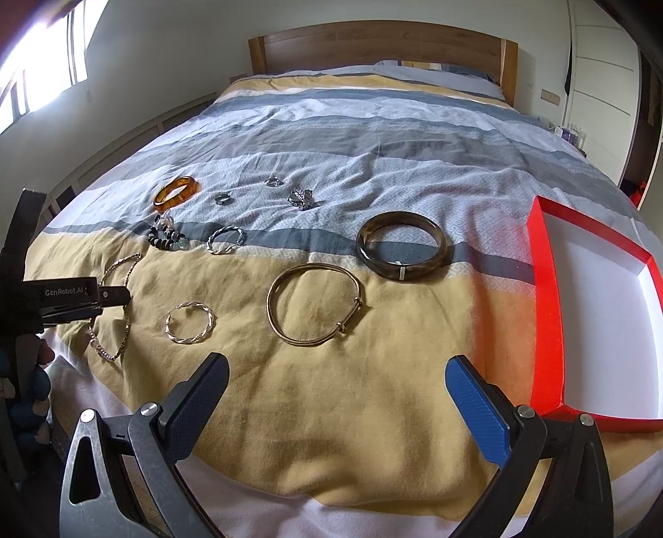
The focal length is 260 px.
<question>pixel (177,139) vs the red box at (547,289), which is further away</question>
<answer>Pixel (177,139) is more distant.</answer>
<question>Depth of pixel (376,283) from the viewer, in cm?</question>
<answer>I'd estimate 18.2 centimetres.</answer>
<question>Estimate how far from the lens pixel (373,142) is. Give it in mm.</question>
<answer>Approximately 365 millimetres.</answer>
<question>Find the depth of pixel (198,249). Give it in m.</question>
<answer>Pixel (198,249) sits about 0.224 metres away.</answer>
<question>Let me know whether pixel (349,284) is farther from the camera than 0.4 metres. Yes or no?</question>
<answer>No</answer>
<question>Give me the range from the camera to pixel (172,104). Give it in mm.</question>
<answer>Looks like 1208 millimetres.</answer>
